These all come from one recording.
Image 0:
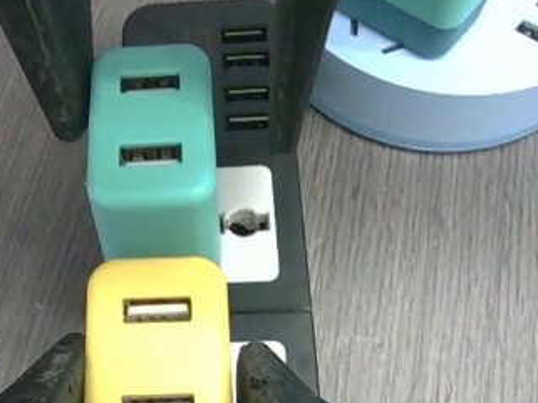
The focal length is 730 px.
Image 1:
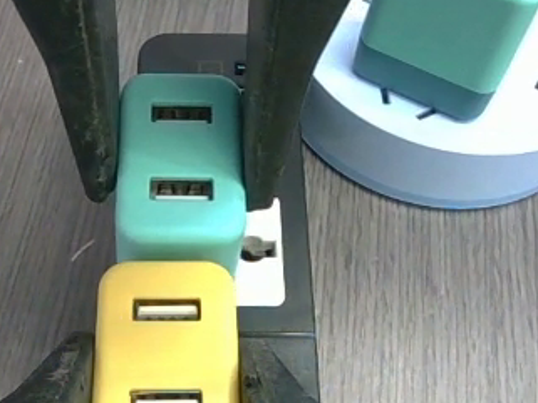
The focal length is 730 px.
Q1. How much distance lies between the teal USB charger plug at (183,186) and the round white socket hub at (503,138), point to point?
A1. Around 0.117 m.

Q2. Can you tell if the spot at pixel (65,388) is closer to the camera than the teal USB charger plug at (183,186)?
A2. Yes.

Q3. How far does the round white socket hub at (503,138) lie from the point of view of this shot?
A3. Around 0.223 m.

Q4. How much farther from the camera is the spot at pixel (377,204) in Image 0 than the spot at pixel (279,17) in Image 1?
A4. 0.112 m.

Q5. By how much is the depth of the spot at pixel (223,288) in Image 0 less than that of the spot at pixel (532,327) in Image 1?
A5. 0.091 m.

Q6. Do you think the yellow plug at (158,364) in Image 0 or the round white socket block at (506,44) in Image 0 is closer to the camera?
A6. The yellow plug.

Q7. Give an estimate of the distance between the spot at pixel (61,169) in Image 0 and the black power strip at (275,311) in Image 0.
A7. Around 0.095 m.

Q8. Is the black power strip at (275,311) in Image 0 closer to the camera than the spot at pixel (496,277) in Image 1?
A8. Yes.

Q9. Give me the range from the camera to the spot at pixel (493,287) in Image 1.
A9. Around 0.227 m.

